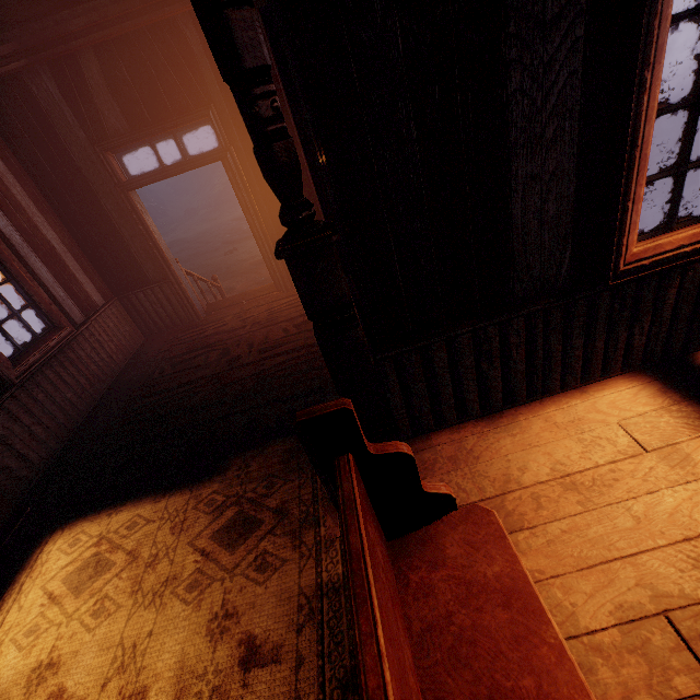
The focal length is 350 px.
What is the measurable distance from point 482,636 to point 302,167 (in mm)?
5620

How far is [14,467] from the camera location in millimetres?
3502

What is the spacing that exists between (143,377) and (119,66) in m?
4.01

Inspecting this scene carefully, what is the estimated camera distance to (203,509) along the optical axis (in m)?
2.71

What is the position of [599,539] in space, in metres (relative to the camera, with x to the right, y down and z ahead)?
(1.32, 1.00, 1.85)

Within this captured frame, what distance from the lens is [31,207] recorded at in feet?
15.6

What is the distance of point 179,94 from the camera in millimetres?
4637

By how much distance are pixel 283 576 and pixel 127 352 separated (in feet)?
16.4

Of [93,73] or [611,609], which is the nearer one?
[611,609]

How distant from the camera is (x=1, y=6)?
3992mm

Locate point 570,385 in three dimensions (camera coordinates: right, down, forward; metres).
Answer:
(1.68, 0.27, 2.67)

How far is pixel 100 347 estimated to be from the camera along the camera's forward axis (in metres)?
5.14

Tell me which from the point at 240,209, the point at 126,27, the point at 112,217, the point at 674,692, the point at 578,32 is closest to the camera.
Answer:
the point at 674,692

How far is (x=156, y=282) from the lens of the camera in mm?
5820

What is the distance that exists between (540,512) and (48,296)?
232 inches

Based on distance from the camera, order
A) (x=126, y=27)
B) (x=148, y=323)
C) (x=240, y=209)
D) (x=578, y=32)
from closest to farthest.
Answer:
(x=578, y=32) → (x=126, y=27) → (x=148, y=323) → (x=240, y=209)

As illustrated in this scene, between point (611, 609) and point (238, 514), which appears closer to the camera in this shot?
point (611, 609)

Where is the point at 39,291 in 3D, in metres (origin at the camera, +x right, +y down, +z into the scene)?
(-3.88, -0.73, 4.38)

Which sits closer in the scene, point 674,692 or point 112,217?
point 674,692

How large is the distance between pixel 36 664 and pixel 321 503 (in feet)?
6.19

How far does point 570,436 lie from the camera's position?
2377mm

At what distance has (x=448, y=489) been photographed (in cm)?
161

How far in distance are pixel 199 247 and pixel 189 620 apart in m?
18.2
